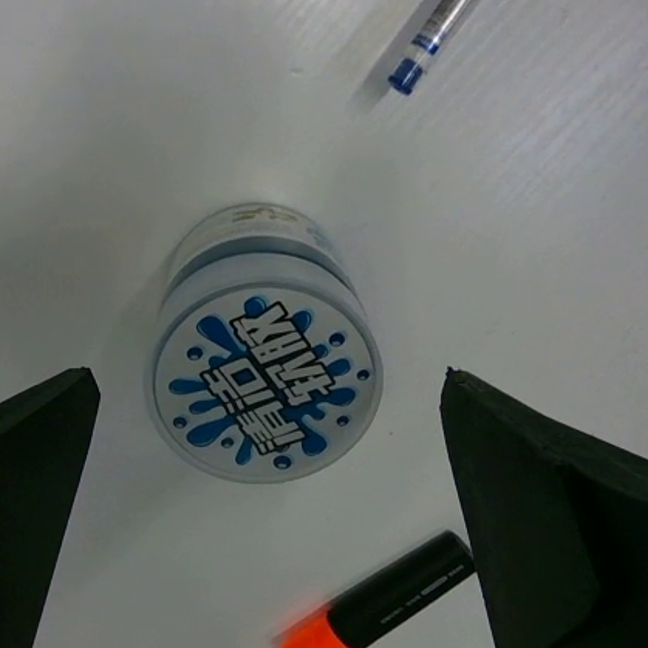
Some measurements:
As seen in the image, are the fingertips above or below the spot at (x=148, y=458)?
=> above
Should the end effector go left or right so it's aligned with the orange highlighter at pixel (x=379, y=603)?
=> right
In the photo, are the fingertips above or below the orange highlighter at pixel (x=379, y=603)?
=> above
